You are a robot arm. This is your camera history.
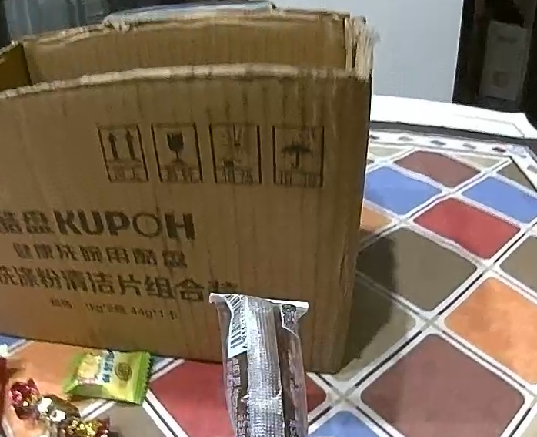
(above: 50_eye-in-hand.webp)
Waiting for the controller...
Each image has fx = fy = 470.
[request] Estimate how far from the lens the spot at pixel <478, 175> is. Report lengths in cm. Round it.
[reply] 43 cm.
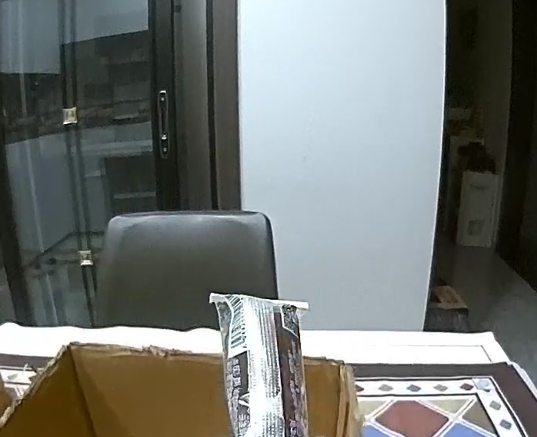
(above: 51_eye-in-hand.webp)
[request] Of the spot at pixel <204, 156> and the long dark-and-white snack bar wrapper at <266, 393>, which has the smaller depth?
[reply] The long dark-and-white snack bar wrapper at <266, 393>.
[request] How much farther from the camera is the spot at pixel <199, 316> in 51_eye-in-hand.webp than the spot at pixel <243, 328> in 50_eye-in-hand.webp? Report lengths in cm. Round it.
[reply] 82 cm.
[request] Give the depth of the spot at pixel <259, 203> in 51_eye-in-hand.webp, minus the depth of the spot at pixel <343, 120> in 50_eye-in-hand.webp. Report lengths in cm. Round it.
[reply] 128 cm.
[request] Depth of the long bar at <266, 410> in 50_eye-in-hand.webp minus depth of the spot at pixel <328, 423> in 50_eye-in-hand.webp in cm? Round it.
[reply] -9 cm.
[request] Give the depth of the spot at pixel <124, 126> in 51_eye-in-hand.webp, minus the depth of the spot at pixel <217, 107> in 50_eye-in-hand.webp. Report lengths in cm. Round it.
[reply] 136 cm.
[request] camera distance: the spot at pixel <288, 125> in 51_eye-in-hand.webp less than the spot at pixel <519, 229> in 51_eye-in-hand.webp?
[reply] Yep.
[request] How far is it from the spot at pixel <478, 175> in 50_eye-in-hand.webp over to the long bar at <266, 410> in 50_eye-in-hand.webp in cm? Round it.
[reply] 39 cm.
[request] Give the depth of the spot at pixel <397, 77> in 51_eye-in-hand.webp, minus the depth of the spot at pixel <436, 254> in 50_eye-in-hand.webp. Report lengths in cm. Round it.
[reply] 100 cm.
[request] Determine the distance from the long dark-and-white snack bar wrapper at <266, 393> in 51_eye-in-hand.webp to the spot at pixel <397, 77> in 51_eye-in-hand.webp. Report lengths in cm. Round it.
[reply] 134 cm.
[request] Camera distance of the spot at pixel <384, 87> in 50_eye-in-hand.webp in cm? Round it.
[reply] 136 cm.
